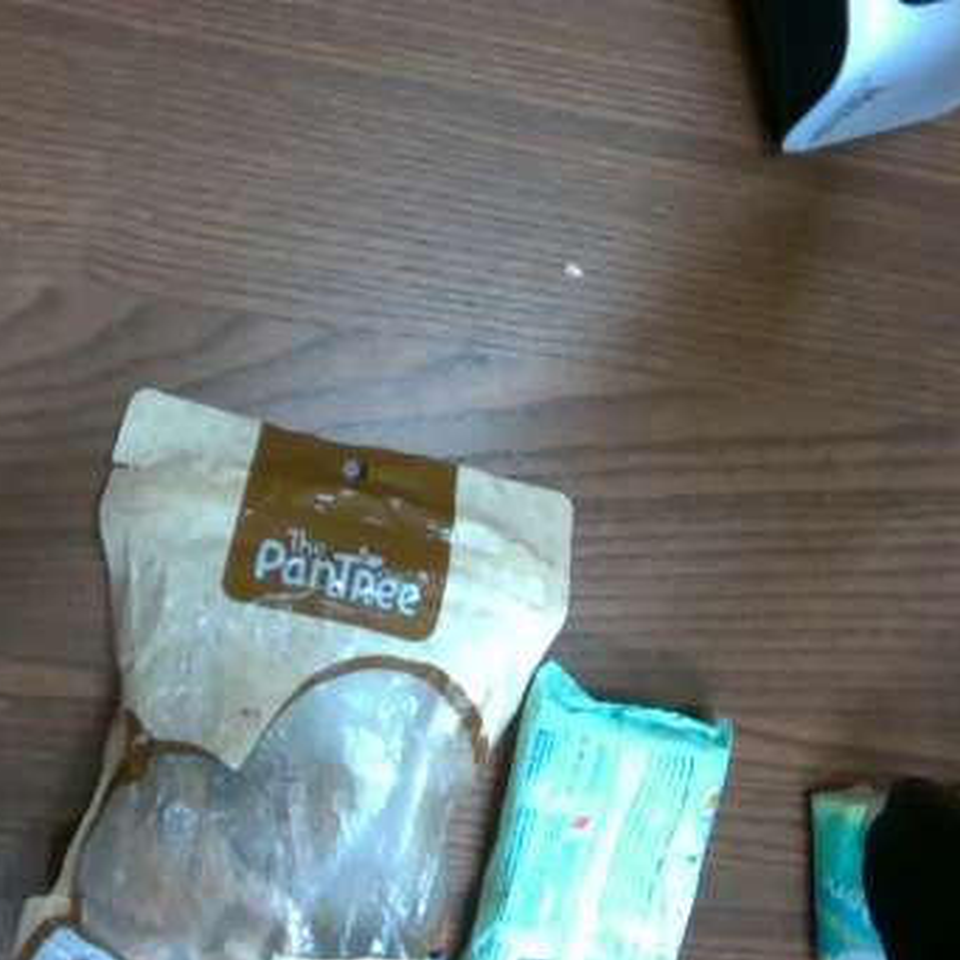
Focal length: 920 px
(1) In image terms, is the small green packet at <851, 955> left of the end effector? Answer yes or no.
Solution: no
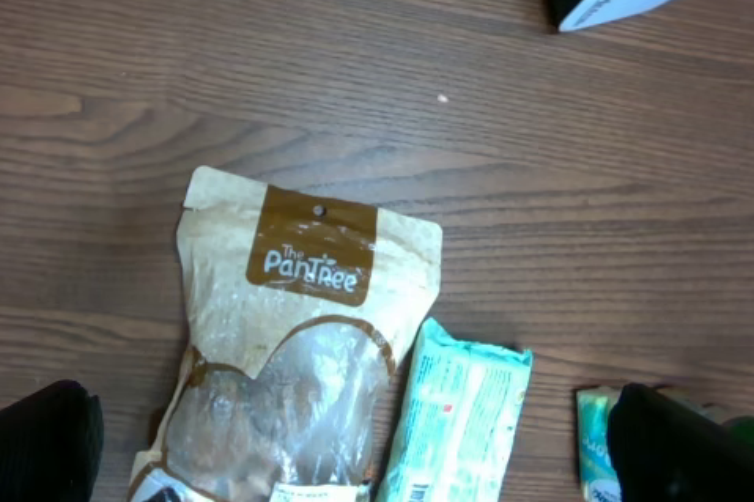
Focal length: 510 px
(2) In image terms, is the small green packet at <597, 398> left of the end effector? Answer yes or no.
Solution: no
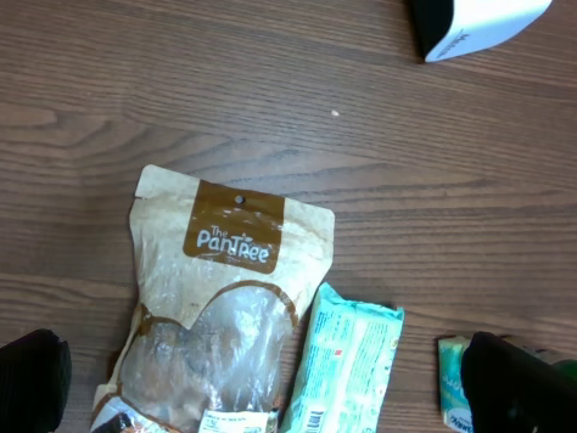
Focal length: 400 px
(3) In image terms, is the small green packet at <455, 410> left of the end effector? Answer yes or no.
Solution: no
